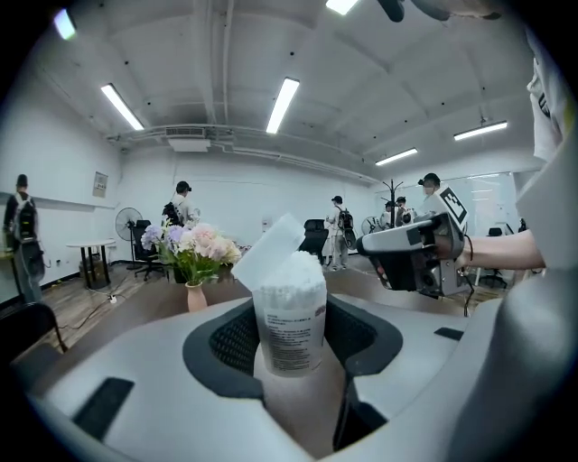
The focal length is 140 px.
<question>Find the real distance, not the image one, between point (384, 122) and point (285, 181).</question>
<answer>Best guess: 2.96 m.</answer>
<question>What distance is point (285, 181) from the camera at?</question>
<answer>That's 3.46 m.</answer>
<question>How distant is point (405, 161) from point (291, 122)?</question>
<answer>Approximately 3.66 m.</answer>
<question>Which of these is closer to the viewer: point (291, 122) or point (405, 161)?</question>
<answer>Point (291, 122), I think.</answer>
